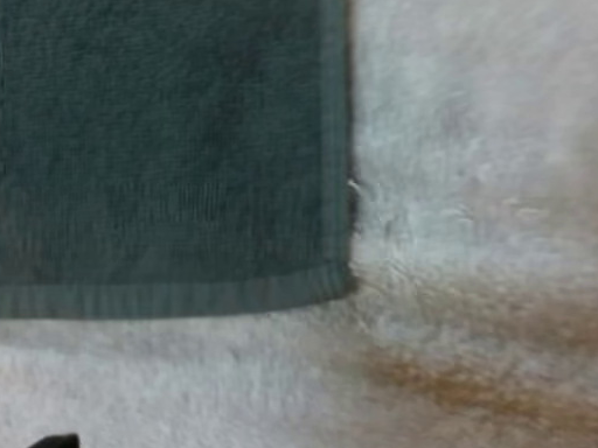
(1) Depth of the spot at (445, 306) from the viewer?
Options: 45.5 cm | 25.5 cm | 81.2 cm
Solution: 25.5 cm
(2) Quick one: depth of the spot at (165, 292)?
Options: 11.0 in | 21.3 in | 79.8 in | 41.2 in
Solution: 11.0 in
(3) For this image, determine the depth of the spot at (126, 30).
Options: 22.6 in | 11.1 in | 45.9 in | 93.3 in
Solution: 11.1 in
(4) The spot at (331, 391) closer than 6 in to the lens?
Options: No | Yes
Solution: No
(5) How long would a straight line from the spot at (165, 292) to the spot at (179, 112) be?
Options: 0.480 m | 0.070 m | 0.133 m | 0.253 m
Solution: 0.070 m
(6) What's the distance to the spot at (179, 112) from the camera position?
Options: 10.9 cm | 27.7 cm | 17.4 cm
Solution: 27.7 cm
